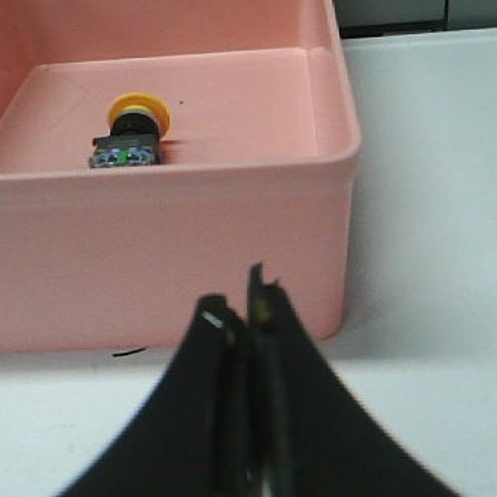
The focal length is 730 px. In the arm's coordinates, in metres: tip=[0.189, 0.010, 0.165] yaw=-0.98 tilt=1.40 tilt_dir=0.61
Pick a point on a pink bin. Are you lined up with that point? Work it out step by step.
Pink bin: at (57, 240)
Going straight down, the gripper lands: below the picture
Error right in the picture ≈ -0.081 m
Error up in the picture ≈ 0.143 m
Picture right, in the arm's axes = (cos(yaw), sin(yaw)) = (cos(-0.98), sin(-0.98)) = (0.557, -0.830)
Picture up, in the arm's axes = (-sin(yaw), cos(yaw)) = (0.830, 0.557)
Move = error right × picture right + error up × picture up = -0.081 × (0.557, -0.830) + 0.143 × (0.830, 0.557) = (0.074, 0.147) m
Goal = tip + move = (0.189, 0.010) + (0.074, 0.147) = (0.263, 0.157) m
Length of the move = √(0.074² + 0.147²) = 0.165 m
Lined up (within 0.02 m)? 0.165 ≥ 0.02, so no
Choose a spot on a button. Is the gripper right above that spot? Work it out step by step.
Button: at (128, 134)
Going straight down, the gripper lands: below the picture
Error right in the picture ≈ -0.078 m
Error up in the picture ≈ 0.285 m
Picture right, in the arm's axes = (cos(yaw), sin(yaw)) = (cos(-0.98), sin(-0.98)) = (0.557, -0.830)
Picture up, in the arm's axes = (-sin(yaw), cos(yaw)) = (0.830, 0.557)
Move = error right × picture right + error up × picture up = -0.078 × (0.557, -0.830) + 0.285 × (0.830, 0.557) = (0.193, 0.223) m
Goal = tip + move = (0.189, 0.010) + (0.193, 0.223) = (0.382, 0.233) m
Length of the move = √(0.193² + 0.223²) = 0.295 m
Lined up (within 0.02 m)? 0.295 ≥ 0.02, so no
